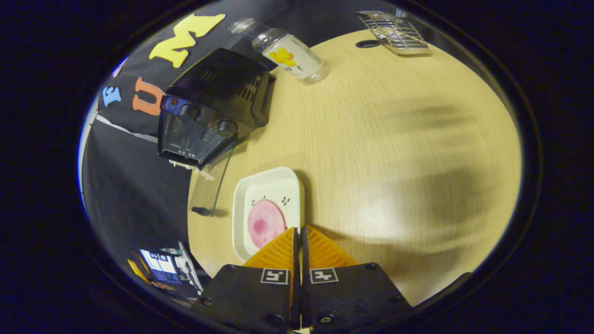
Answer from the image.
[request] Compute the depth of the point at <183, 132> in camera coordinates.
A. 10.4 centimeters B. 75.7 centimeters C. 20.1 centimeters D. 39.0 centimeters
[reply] D
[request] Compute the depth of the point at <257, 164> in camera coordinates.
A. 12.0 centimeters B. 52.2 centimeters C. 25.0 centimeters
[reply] C
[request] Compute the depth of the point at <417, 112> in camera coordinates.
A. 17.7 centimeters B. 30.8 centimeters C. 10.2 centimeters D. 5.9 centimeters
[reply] C
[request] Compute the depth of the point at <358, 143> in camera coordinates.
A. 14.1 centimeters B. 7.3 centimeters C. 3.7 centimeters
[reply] A
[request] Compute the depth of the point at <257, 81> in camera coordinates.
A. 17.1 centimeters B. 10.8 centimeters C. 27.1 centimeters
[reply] C
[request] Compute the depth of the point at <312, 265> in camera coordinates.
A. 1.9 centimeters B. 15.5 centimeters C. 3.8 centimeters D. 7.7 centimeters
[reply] D
